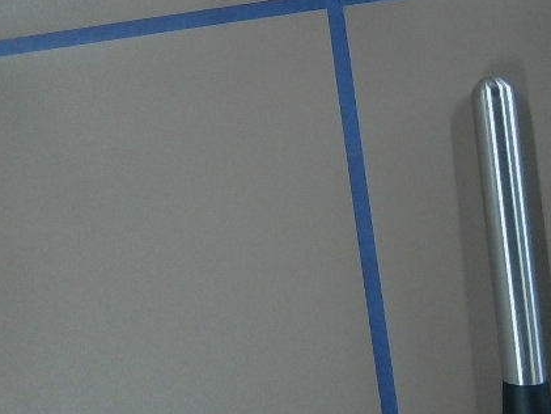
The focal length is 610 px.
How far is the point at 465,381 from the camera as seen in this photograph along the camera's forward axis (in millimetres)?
360

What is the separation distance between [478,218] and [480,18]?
118 millimetres

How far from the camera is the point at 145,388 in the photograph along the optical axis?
386mm

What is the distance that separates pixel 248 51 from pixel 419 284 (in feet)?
0.568

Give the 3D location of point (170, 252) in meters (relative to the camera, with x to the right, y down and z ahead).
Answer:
(-0.063, 0.027, 0.378)

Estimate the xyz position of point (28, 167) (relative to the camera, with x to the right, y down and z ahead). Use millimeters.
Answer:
(-150, -25, 386)

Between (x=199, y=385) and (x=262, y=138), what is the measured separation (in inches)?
6.11

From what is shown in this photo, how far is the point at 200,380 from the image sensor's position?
1.251 feet

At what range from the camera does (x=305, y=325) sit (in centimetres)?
37.1

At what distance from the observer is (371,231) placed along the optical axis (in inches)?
14.25

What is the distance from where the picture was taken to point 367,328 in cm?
36.6

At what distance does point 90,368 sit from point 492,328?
0.245 metres

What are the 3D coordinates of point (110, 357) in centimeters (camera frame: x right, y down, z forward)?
(-10.0, 9.1, 38.7)

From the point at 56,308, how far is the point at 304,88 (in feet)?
0.664

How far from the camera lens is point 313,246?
1.204 feet

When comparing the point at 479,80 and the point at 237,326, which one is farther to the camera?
the point at 237,326

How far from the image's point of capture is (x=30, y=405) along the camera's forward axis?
1.299 feet

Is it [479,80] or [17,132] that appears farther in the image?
[17,132]

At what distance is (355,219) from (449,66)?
107 millimetres

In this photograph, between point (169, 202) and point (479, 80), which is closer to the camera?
point (479, 80)

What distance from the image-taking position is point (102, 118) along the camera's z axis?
37.8 cm
